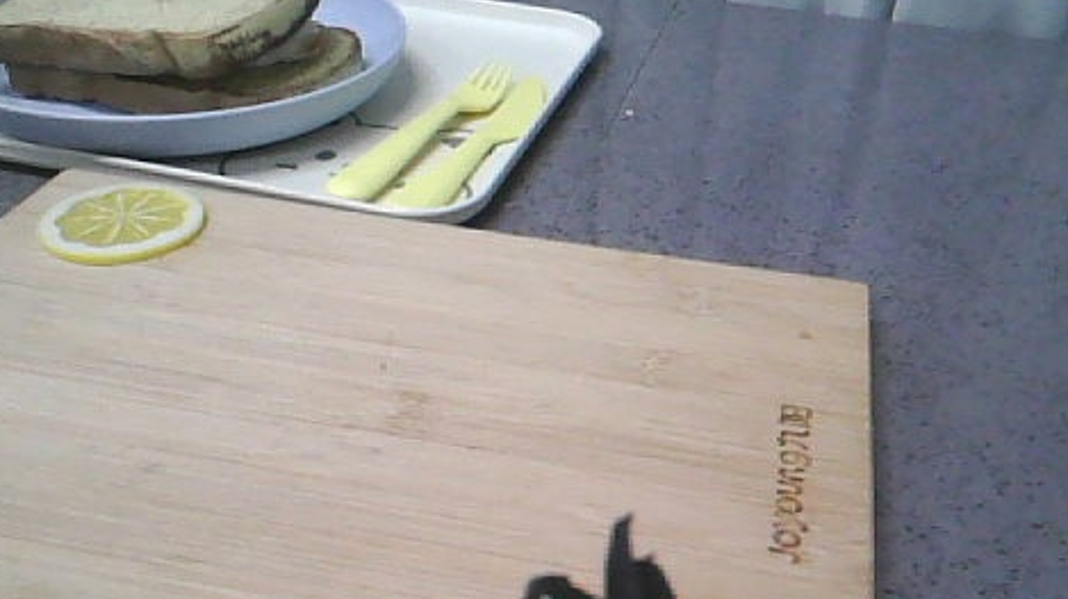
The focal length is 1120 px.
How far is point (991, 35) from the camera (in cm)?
72.3
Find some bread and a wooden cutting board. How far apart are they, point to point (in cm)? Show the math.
Bread: at (187, 10), depth ≈ 50.6 cm
Wooden cutting board: at (212, 511), depth ≈ 31.0 cm
Difference in the image plane ≈ 21.0 cm
Depth difference = 50.6 − 31.0 = 19.6 cm
Straight-line distance = √(difference in the image plane² + depth difference²) = √(21.0² + 19.6²) = 28.7 cm
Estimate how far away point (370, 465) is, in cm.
32.8
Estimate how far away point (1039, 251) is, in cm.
49.2
